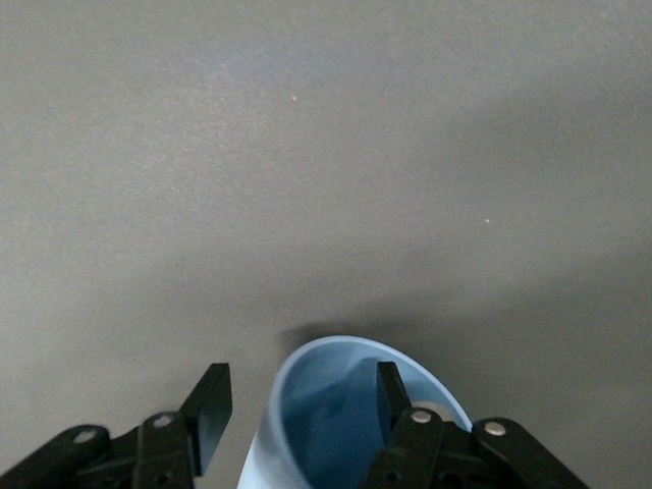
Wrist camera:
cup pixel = (336, 418)
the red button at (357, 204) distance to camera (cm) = Not found
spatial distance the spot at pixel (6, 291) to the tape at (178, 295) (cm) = Not visible
